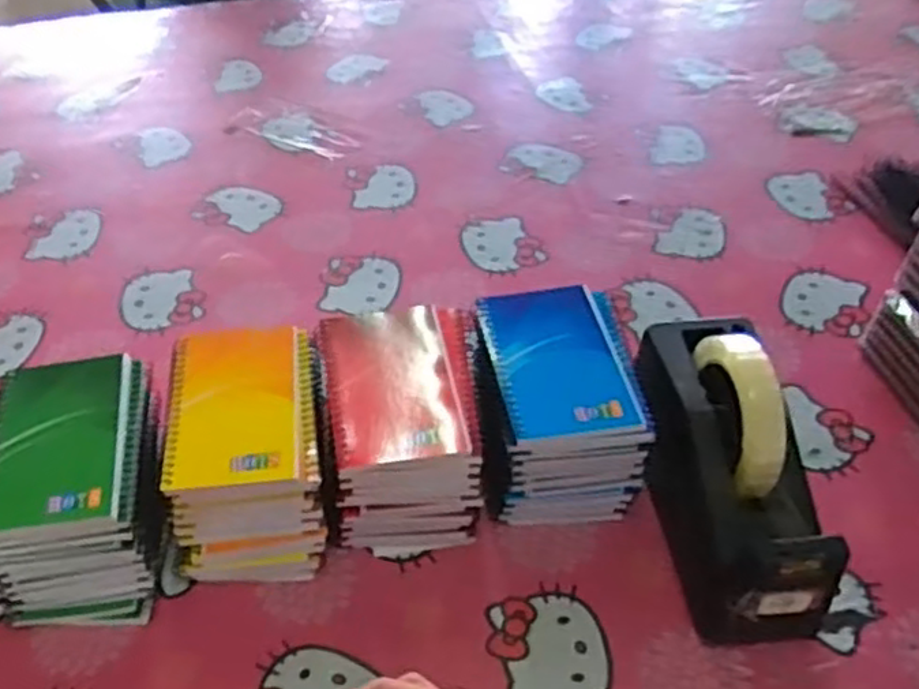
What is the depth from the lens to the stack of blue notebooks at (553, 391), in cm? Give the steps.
Opposite edges: (563, 286), (563, 524)
True size parallel to the image plane ≈ 17.0 cm
Apparent size = 524 - 286 = 238 px
Focal length ≈ 850 px
Distance = focal length * true size / apparent size = 850 * 17.0 / 238 = 60.7 cm
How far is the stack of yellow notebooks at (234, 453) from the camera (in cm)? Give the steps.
Opposite edges: (230, 329), (251, 581)
True size parallel to the image plane ≈ 17.4 cm
Apparent size = sqrt((251 - 230)^2 + (581 - 329)^2) = 253 px
Distance = focal length * true size / apparent size = 850 * 17.4 / 253 = 58.5 cm
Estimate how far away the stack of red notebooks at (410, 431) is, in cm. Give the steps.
Opposite edges: (389, 310), (416, 552)
True size parallel to the image plane ≈ 17.0 cm
Apparent size = sqrt((416 - 389)^2 + (552 - 310)^2) = 244 px
Distance = focal length * true size / apparent size = 850 * 17.0 / 244 = 59.2 cm
